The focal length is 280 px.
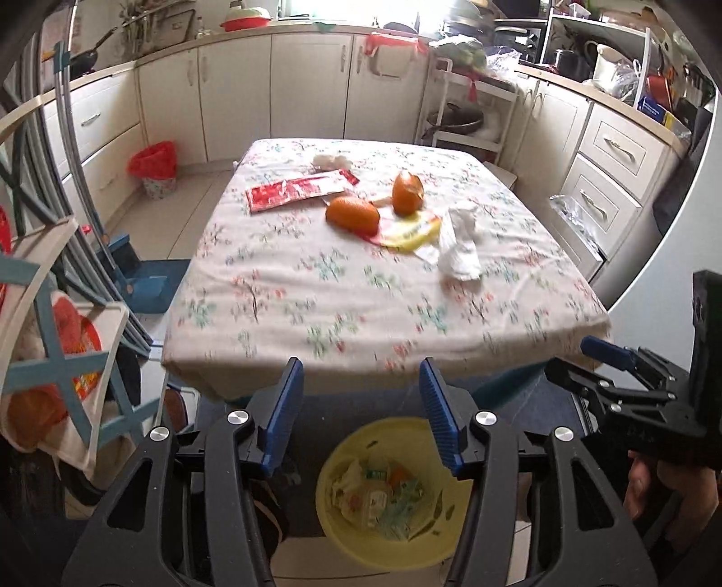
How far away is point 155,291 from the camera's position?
0.661m

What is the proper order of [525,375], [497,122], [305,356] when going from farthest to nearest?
[497,122], [525,375], [305,356]

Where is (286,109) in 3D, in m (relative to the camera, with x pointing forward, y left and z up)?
(1.093, 0.348, 0.887)

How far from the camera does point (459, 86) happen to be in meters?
0.894

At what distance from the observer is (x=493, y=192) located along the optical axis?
0.436 metres

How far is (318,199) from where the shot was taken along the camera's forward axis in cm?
35.0

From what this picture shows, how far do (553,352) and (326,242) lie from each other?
26.8 centimetres

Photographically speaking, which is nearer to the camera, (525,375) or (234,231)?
(234,231)

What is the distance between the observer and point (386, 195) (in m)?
0.379

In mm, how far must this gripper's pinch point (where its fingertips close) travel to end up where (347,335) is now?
83

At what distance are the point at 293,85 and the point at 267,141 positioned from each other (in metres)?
0.842

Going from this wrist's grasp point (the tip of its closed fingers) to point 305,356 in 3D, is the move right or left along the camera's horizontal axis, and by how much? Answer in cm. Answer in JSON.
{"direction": "left", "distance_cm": 3.8}

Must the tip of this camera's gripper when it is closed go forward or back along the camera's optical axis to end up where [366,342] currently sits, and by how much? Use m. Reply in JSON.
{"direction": "forward", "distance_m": 0.080}

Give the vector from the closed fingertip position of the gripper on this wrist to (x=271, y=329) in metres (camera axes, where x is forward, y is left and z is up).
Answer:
(0.077, 0.068, 0.007)

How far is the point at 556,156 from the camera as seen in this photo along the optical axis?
76.2cm

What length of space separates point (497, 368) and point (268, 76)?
55.13 inches

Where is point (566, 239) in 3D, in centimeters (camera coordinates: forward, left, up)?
(74.4, -71.2, 18.8)

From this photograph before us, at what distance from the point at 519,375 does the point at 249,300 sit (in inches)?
16.40

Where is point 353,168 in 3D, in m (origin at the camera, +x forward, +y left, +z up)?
(0.432, 0.010, 0.210)

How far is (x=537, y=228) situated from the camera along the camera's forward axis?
0.373 metres

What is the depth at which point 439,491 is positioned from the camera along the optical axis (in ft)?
1.231

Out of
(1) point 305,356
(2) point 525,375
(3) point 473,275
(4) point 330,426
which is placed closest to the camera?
(1) point 305,356

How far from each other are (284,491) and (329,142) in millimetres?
716

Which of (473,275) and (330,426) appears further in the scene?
(330,426)

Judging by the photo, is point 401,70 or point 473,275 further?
point 401,70

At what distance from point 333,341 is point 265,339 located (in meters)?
0.052

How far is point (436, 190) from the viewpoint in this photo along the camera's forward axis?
41.0 cm
